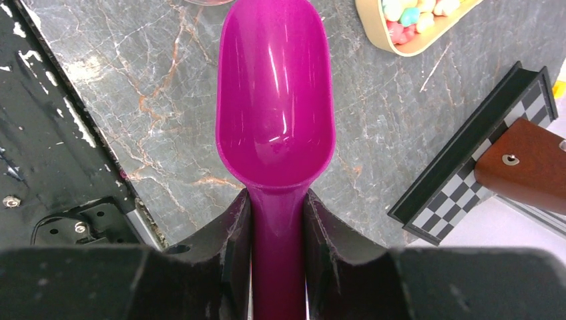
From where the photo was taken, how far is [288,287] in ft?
0.39

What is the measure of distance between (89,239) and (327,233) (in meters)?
0.29

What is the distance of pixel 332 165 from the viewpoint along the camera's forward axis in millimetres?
383

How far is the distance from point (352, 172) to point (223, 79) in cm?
29.5

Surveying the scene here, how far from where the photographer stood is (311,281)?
92 mm

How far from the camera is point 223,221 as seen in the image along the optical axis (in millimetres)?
98

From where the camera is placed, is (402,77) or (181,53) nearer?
(181,53)

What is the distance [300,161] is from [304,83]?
43 mm

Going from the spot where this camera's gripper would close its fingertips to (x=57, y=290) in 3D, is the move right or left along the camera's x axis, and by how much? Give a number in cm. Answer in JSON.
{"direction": "left", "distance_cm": 2.3}

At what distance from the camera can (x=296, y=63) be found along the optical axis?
154 millimetres

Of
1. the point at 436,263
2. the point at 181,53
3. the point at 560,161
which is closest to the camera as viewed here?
the point at 436,263

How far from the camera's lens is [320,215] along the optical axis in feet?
0.34

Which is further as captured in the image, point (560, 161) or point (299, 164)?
point (560, 161)

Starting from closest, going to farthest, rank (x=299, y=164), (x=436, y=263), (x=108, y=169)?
(x=436, y=263) < (x=299, y=164) < (x=108, y=169)

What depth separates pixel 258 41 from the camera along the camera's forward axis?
0.499ft

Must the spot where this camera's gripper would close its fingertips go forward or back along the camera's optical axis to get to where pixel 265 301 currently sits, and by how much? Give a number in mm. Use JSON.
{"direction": "back", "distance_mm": 31}

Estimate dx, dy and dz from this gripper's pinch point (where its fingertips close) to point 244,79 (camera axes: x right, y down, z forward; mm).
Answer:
(-18, -60, 1)

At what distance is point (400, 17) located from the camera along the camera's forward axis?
0.29 metres

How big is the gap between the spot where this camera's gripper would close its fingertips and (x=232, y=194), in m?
0.20

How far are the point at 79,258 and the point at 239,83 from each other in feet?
0.42

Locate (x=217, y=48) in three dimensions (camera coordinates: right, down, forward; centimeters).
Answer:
(-5.6, -9.9, 25.2)

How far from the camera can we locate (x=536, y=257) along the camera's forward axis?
0.03m

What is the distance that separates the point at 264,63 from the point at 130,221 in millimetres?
237

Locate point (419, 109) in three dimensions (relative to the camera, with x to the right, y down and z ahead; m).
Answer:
(0.193, -0.072, 0.402)

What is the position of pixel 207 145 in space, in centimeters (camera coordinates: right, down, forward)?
(-7.6, -1.6, 29.3)

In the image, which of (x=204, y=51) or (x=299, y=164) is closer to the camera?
(x=299, y=164)

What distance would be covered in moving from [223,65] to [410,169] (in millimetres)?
398
